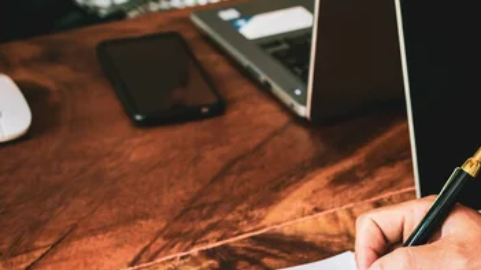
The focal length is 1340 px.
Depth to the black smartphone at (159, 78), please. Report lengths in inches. 40.4 in
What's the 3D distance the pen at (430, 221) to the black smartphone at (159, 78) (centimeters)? 35.9 cm
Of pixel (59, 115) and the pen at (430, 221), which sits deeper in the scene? Pixel (59, 115)
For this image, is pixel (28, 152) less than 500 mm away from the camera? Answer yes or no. No
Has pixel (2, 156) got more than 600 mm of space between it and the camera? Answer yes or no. Yes
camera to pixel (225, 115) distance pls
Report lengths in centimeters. 100.1 cm
